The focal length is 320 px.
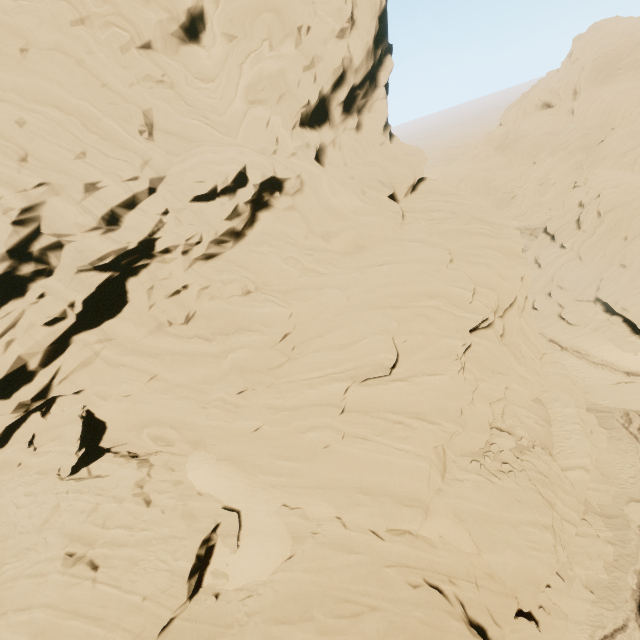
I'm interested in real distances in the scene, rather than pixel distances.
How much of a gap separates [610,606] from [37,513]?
29209 millimetres

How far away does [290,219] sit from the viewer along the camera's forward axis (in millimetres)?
22297

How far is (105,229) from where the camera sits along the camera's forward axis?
17.4 m

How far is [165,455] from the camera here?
18953 millimetres

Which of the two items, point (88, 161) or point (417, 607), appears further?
point (88, 161)

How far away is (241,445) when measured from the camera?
17734 mm

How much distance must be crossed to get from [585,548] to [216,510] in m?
20.7

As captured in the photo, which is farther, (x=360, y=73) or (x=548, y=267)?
(x=548, y=267)

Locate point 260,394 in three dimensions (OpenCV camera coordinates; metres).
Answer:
(-3.53, 4.42, 18.97)

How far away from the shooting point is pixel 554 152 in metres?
61.7

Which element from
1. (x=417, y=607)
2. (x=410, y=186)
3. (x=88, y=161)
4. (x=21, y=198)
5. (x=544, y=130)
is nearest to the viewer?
(x=417, y=607)

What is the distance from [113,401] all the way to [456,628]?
20.5 m

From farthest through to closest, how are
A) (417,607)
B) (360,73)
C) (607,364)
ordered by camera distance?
(607,364) → (360,73) → (417,607)

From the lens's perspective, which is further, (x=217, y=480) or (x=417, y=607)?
(x=217, y=480)

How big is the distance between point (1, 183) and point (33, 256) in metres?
3.41

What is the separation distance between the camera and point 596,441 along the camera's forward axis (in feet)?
82.0

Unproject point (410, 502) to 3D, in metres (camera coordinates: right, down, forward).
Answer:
(4.46, 9.00, 15.78)

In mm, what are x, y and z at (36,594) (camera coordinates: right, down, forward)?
(-11739, 11366, 13250)

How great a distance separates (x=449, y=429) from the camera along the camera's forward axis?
668 inches

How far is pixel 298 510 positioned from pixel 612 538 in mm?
19272

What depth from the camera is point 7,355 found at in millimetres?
16984

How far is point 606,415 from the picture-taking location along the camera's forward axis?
27969 mm

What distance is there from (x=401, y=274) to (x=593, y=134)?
67.2m
